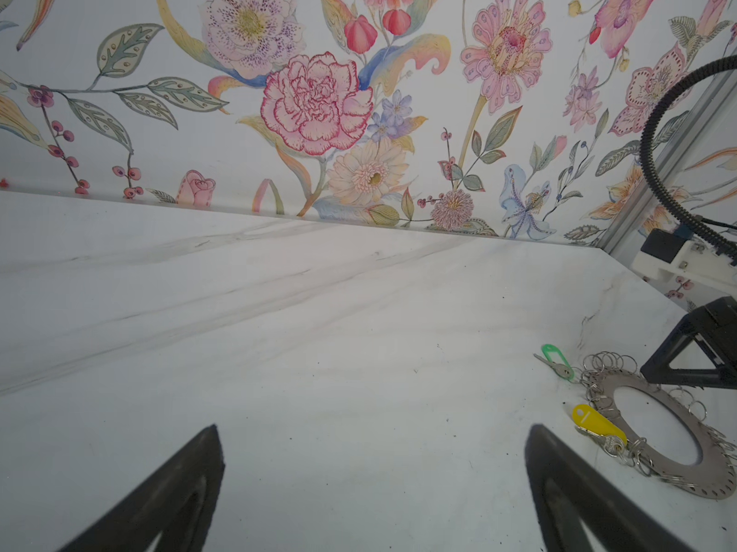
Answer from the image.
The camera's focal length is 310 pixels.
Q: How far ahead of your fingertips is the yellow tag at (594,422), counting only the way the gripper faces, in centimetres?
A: 16 cm
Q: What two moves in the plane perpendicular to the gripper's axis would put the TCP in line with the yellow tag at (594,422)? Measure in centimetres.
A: right 23 cm, then down 19 cm
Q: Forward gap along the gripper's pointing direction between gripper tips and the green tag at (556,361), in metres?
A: 0.23 m
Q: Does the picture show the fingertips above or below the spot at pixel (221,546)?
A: above
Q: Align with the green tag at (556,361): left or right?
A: right
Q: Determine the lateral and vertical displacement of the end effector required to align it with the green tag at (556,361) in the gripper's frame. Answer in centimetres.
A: right 23 cm, then down 18 cm
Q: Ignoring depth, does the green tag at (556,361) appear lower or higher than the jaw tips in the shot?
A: higher
